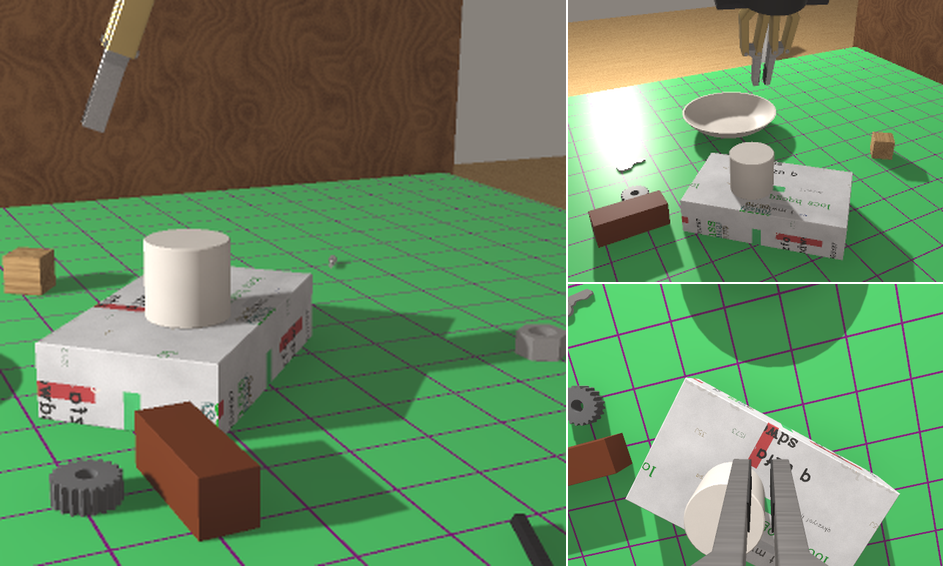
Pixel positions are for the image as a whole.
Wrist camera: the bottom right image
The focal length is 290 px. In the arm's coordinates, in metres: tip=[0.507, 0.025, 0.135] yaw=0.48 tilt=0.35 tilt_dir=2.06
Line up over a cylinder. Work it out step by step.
Cylinder: pixel (710, 509)
Going straight down, the gripper lands at: (761, 428)
Offset right in the image ≈ -0.033 m
Offset up in the image ≈ -0.047 m
Image right, in the arm's axes = (cos(yaw), sin(yaw)) = (cos(0.48), sin(0.48)) = (0.887, 0.462)
Image up, in the arm's axes = (-sin(yaw), cos(yaw)) = (-0.462, 0.887)
Move = offset right · image right + offset up · image up = -0.033 · (0.887, 0.462) + (-0.047) · (-0.462, 0.887) = (-0.008, -0.057) m
Goal = tip + move = (0.507, 0.025) + (-0.008, -0.057) = (0.499, -0.032) m
Length of the move = √((-0.008)² + (-0.057)²) = 0.058 m
Lined up before moving (within 0.02 m)? 0.058 ≥ 0.02, so no
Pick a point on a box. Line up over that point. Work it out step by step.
Box: pixel (738, 432)
Going straight down, the gripper lands at: (761, 428)
Offset right in the image ≈ -0.019 m
Offset up in the image ≈ -0.005 m
Image right, in the arm's axes = (cos(yaw), sin(yaw)) = (cos(0.48), sin(0.48)) = (0.887, 0.462)
Image up, in the arm's axes = (-sin(yaw), cos(yaw)) = (-0.462, 0.887)
Move = offset right · image right + offset up · image up = -0.019 · (0.887, 0.462) + (-0.005) · (-0.462, 0.887) = (-0.015, -0.013) m
Goal = tip + move = (0.507, 0.025) + (-0.015, -0.013) = (0.492, 0.012) m
Length of the move = √((-0.015)² + (-0.013)²) = 0.01985 m
Lined up before moving (within 0.02 m)? 0.01985 < 0.02, so yes
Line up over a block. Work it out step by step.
Block: pixel (597, 459)
Going straight down, the gripper lands at: (761, 428)
Offset right in the image ≈ -0.146 m
Offset up in the image ≈ -0.031 m
Image right, in the arm's axes = (cos(yaw), sin(yaw)) = (cos(0.48), sin(0.48)) = (0.887, 0.462)
Image up, in the arm's axes = (-sin(yaw), cos(yaw)) = (-0.462, 0.887)
Move = offset right · image right + offset up · image up = -0.146 · (0.887, 0.462) + (-0.031) · (-0.462, 0.887) = (-0.115, -0.095) m
Goal = tip + move = (0.507, 0.025) + (-0.115, -0.095) = (0.392, -0.070) m
Length of the move = √((-0.115)² + (-0.095)²) = 0.149 m
Lined up before moving (within 0.02 m)? 0.149 ≥ 0.02, so no
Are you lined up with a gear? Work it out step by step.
Gear: pixel (589, 403)
Going straight down, the gripper lands at: (761, 428)
Offset right in the image ≈ -0.160 m
Offset up in the image ≈ 0.017 m
Image right, in the arm's axes = (cos(yaw), sin(yaw)) = (cos(0.48), sin(0.48)) = (0.887, 0.462)
Image up, in the arm's axes = (-sin(yaw), cos(yaw)) = (-0.462, 0.887)
Move = offset right · image right + offset up · image up = -0.160 · (0.887, 0.462) + 0.017 · (-0.462, 0.887) = (-0.150, -0.059) m
Goal = tip + move = (0.507, 0.025) + (-0.150, -0.059) = (0.357, -0.034) m
Length of the move = √((-0.150)² + (-0.059)²) = 0.161 m
Lined up (within 0.02 m)? 0.161 ≥ 0.02, so no
